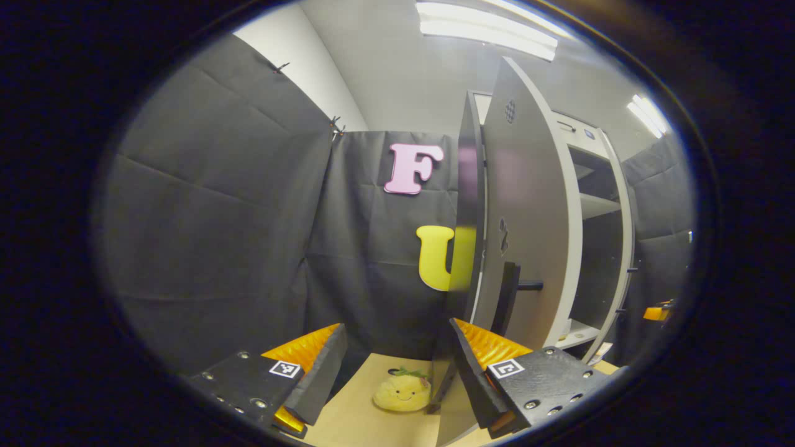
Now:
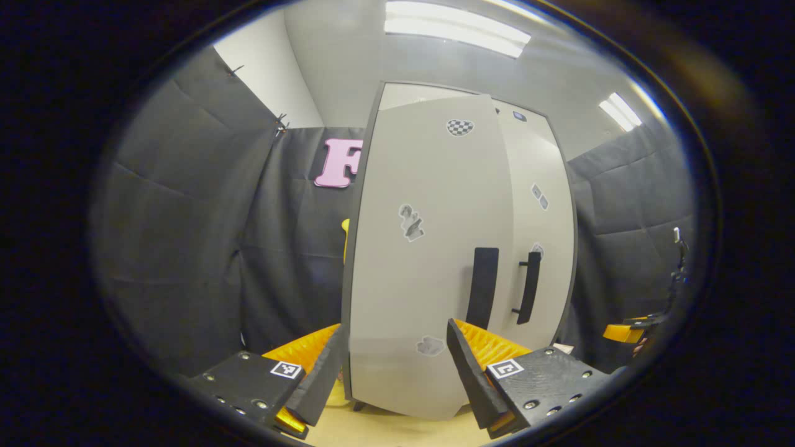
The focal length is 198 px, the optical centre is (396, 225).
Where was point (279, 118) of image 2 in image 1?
[333, 120]
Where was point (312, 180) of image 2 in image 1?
[381, 186]
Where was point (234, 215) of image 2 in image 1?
[299, 222]
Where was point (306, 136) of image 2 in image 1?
[367, 140]
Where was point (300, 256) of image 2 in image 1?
[374, 263]
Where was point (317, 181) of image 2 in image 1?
[386, 187]
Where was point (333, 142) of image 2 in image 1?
[399, 147]
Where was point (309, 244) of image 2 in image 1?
[383, 251]
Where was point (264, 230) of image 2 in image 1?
[333, 237]
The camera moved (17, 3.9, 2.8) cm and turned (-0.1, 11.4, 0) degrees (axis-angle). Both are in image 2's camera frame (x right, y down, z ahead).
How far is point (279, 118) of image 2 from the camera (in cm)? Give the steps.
Match in image 1: (333, 120)
Lens distortion: too large to triangulate
Depth ≈ 103.3 cm
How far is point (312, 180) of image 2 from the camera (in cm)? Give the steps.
Match in image 1: (381, 186)
Lens distortion: too large to triangulate
Depth ≈ 98.5 cm
